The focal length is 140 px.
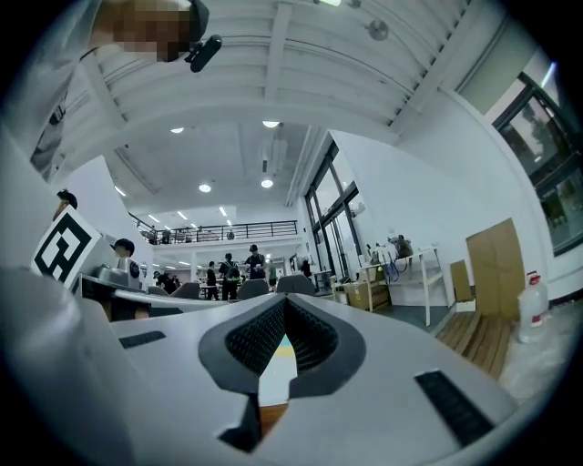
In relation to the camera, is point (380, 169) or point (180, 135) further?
point (180, 135)

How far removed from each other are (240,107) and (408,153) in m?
2.31

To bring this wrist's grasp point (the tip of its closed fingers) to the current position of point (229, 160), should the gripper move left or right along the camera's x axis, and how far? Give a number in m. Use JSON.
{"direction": "left", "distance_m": 2.441}

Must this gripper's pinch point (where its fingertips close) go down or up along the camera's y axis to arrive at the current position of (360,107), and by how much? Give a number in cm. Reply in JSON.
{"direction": "up", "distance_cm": 169.1}

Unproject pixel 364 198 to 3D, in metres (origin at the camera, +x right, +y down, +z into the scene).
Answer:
(1.567, -0.599, 2.603)

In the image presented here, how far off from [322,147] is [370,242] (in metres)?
3.33

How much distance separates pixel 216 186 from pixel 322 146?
198.41 inches

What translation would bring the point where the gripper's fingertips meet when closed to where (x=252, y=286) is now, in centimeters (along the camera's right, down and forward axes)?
(-48.3, 74.2, 165.3)

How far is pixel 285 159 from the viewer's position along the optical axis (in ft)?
17.83

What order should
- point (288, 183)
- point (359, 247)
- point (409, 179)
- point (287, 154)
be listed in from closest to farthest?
1. point (409, 179)
2. point (359, 247)
3. point (287, 154)
4. point (288, 183)

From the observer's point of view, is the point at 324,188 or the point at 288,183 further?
the point at 288,183

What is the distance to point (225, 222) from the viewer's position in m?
6.58

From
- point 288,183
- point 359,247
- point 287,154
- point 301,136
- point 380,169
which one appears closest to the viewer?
point 380,169

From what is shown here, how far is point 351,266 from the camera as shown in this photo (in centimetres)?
360.8

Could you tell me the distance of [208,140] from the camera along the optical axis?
4.07m

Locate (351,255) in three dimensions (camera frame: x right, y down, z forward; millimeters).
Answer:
(1734, 765, 3603)

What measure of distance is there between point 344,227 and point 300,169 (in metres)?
2.99

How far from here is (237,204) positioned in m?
6.95

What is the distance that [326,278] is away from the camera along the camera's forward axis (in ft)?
15.34

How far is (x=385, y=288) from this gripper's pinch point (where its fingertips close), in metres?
2.62

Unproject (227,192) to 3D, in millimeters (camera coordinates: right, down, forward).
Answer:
(-3103, -1788, 6510)

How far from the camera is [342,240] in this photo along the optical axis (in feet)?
13.06

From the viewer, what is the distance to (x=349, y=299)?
211.4cm

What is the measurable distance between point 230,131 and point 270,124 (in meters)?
1.52

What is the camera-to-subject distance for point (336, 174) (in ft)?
13.26

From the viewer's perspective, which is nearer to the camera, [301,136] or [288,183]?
[301,136]

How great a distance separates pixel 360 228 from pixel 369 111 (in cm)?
255.5
